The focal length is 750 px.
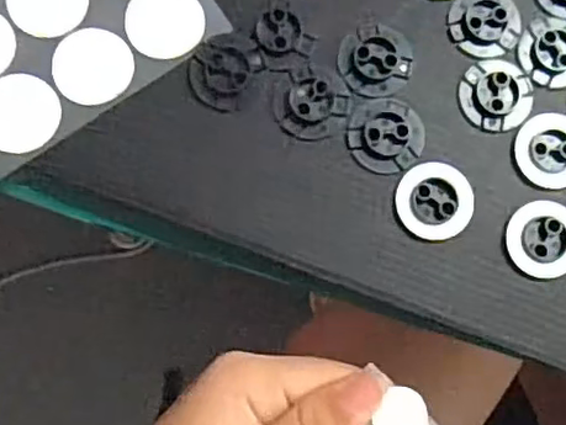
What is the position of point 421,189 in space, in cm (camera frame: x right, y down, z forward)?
(5.1, -0.9, 26.9)

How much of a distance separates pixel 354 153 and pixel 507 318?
82 millimetres

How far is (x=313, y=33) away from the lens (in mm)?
277

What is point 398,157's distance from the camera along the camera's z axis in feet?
0.891

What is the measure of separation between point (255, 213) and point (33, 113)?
8.6 cm

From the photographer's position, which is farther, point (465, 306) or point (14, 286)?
point (14, 286)

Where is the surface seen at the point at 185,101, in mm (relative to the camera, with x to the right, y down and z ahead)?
(-35, -40, 273)

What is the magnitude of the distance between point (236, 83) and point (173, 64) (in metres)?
0.024

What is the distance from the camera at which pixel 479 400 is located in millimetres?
489

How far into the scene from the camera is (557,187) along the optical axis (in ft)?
0.889

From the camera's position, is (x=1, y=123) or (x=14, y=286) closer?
(x=1, y=123)

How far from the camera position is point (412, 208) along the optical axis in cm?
26.8

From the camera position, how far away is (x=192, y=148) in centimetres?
27.2

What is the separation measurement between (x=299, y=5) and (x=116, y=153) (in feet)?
0.283

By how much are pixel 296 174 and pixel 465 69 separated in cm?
7.5

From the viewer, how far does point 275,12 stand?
27.7 centimetres

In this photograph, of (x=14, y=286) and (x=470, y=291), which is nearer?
(x=470, y=291)

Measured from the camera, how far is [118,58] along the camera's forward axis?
0.276 metres

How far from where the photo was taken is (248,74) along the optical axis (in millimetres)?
273

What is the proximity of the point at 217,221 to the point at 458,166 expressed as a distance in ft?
0.296

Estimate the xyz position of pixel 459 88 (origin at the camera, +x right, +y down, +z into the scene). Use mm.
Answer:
(66, -47, 276)
